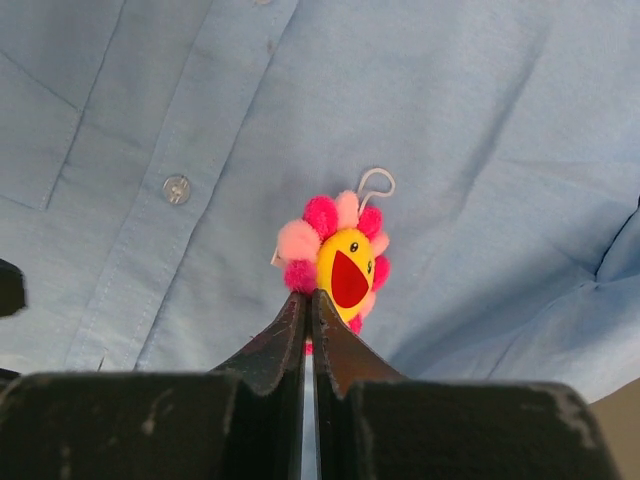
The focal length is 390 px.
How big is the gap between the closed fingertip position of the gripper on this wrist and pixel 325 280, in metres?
0.008

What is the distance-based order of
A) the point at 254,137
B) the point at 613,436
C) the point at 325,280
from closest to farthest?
the point at 325,280 → the point at 254,137 → the point at 613,436

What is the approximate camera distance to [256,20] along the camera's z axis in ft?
0.521

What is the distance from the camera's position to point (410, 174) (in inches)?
7.36

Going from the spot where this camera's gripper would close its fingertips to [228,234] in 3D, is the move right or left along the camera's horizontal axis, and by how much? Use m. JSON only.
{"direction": "left", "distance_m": 0.038}

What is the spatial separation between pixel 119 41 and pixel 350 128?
100 millimetres

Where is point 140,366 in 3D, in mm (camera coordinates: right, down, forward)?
(-86, 59, 186)

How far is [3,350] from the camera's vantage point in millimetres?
170

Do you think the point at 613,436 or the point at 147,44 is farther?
the point at 613,436

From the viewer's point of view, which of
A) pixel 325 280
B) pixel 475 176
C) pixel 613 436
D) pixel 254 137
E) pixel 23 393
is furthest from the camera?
pixel 613 436

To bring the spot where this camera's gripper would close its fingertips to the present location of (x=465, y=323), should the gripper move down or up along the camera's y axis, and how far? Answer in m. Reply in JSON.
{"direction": "down", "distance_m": 0.023}

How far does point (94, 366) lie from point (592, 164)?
0.874ft

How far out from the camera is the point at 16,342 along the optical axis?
0.171 metres

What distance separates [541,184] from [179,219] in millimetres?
178

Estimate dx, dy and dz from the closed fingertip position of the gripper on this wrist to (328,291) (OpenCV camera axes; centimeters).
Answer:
(0.7, -0.2, 0.2)

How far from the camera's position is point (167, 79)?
0.522 ft

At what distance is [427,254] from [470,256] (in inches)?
0.95

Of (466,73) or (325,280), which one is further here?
(466,73)

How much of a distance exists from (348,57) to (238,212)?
83mm

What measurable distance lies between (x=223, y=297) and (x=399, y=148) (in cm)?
10.9

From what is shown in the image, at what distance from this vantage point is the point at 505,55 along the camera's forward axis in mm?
180

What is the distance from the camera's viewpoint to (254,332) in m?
0.193

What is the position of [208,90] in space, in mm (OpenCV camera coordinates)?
(-46, -64, 162)

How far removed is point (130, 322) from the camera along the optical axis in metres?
0.180

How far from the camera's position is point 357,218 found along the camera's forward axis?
0.546 ft

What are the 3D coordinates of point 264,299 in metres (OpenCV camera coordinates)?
(-0.027, 0.027, 0.190)

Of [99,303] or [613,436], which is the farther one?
[613,436]
